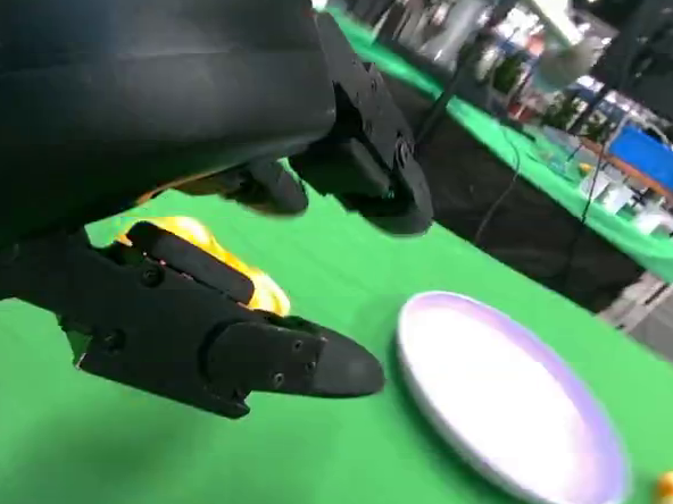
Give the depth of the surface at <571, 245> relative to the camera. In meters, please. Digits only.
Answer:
1.094
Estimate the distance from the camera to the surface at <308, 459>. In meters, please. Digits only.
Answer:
0.237
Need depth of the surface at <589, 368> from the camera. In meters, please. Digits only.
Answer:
0.498
